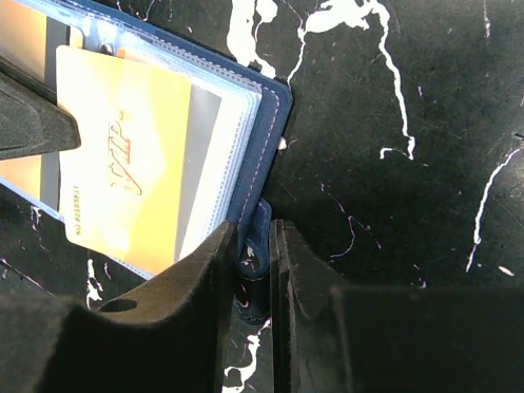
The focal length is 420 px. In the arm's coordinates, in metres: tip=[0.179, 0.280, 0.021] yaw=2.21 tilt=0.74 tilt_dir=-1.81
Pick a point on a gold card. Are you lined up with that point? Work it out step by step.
Gold card: at (129, 107)
Where the gripper would land, going straight down: (258, 223)
Gap right in the image ≈ -0.047 m
Gap up in the image ≈ 0.040 m
Image right, in the arm's axes = (cos(yaw), sin(yaw)) = (cos(2.21), sin(2.21)) = (-0.597, 0.803)
Image up, in the arm's axes = (-sin(yaw), cos(yaw)) = (-0.803, -0.597)
Move = gap right * image right + gap up * image up = -0.047 * (-0.597, 0.803) + 0.040 * (-0.803, -0.597) = (-0.004, -0.062) m
Target = tip + move = (0.179, 0.280) + (-0.004, -0.062) = (0.175, 0.218) m
Distance to move = sqrt((-0.004)^2 + (-0.062)^2) = 0.062 m
Lined up (within 0.02 m)? 0.062 >= 0.02, so no
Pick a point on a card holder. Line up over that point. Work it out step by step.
Card holder: at (104, 27)
Where the gripper would land, going straight down: (258, 223)
Gap right in the image ≈ -0.058 m
Gap up in the image ≈ 0.067 m
Image right, in the arm's axes = (cos(yaw), sin(yaw)) = (cos(2.21), sin(2.21)) = (-0.597, 0.803)
Image up, in the arm's axes = (-sin(yaw), cos(yaw)) = (-0.803, -0.597)
Move = gap right * image right + gap up * image up = -0.058 * (-0.597, 0.803) + 0.067 * (-0.803, -0.597) = (-0.019, -0.087) m
Target = tip + move = (0.179, 0.280) + (-0.019, -0.087) = (0.160, 0.193) m
Distance to move = sqrt((-0.019)^2 + (-0.087)^2) = 0.089 m
Lined up before the move (within 0.02 m)? 0.089 >= 0.02, so no
